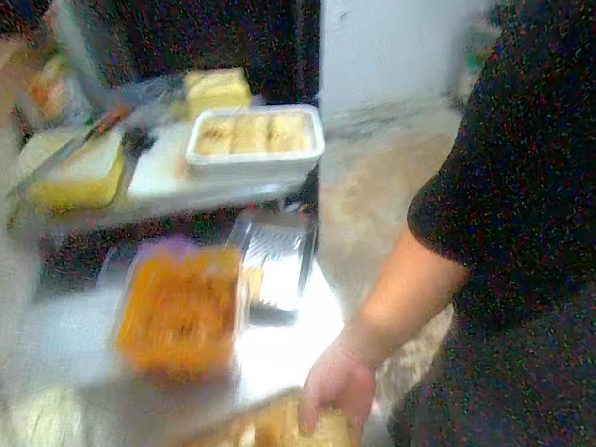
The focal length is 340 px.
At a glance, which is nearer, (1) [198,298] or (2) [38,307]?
(1) [198,298]

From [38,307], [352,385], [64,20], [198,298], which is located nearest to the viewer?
[352,385]

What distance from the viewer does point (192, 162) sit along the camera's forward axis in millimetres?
696

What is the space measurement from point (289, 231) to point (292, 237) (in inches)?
0.67

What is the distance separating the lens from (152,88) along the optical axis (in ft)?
2.998

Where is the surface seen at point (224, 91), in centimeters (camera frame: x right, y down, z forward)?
(-19.3, -34.8, 90.6)

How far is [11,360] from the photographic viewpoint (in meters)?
0.595

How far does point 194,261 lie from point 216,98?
1.733 ft

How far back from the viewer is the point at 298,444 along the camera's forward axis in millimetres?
377

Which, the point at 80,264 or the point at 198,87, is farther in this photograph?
the point at 198,87

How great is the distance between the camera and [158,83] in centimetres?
89.3

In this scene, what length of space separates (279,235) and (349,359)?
408mm

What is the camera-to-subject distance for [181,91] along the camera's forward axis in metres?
0.923

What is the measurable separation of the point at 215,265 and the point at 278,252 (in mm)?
219

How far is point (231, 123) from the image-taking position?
791 millimetres

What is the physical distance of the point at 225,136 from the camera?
0.777 metres

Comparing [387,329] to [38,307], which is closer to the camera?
[387,329]

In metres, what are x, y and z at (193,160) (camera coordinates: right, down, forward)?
(-0.212, -0.128, 0.697)

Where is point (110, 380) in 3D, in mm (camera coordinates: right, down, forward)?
(-316, 265, 580)

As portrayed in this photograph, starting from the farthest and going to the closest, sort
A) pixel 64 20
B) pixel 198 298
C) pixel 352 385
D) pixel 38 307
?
pixel 64 20 > pixel 38 307 > pixel 198 298 > pixel 352 385

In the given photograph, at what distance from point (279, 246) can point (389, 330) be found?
0.403 meters

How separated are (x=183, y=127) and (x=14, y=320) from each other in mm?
504

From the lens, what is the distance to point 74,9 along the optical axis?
696 mm
